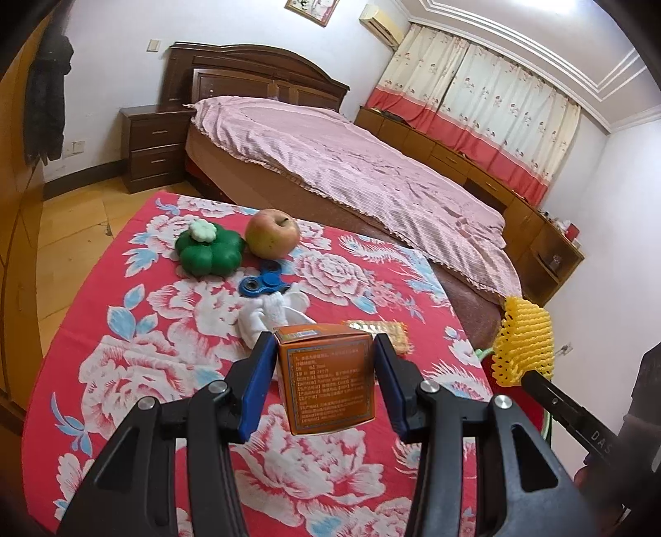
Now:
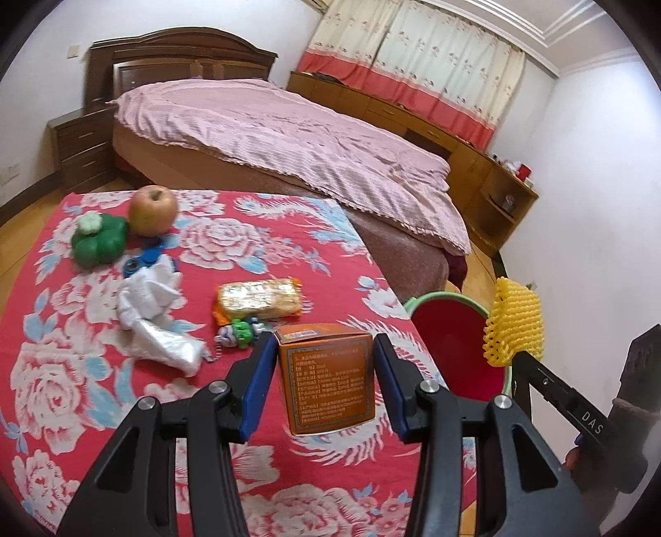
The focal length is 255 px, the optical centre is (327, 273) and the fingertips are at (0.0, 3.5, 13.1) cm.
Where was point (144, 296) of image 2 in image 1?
[279, 321]
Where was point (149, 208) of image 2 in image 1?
[276, 233]
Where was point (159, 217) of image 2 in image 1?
[284, 243]
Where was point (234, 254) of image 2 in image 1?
[348, 292]
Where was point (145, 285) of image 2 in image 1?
[282, 310]
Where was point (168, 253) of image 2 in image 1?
[286, 279]
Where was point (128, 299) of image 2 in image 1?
[262, 321]
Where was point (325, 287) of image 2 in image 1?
[422, 333]
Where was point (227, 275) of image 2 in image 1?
[344, 311]
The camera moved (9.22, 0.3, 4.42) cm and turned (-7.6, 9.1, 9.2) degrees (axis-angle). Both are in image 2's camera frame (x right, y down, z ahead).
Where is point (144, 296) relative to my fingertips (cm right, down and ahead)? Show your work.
Same point in image 1: (279, 321)
Lens distortion: too large to triangulate
Depth: about 18.9 cm
Right of the camera: about -16.9 cm
Down from the camera: about 2.1 cm
Offset = (right, down, depth) - fingertips = (-16.9, 2.1, 18.9) - (0.0, 3.5, 13.1) = (-16.9, -1.4, 5.8) cm
Between the fingers? no
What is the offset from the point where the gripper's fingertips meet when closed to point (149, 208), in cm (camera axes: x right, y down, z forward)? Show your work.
Same point in image 1: (276, 233)
Lens distortion: too large to triangulate
Depth: about 24.4 cm
Right of the camera: about -21.4 cm
Down from the camera: about -7.8 cm
Offset = (right, down, depth) - fingertips = (-21.4, -7.8, 24.4) - (0.0, 3.5, 13.1) = (-21.4, -11.3, 11.3) cm
Between the fingers? no
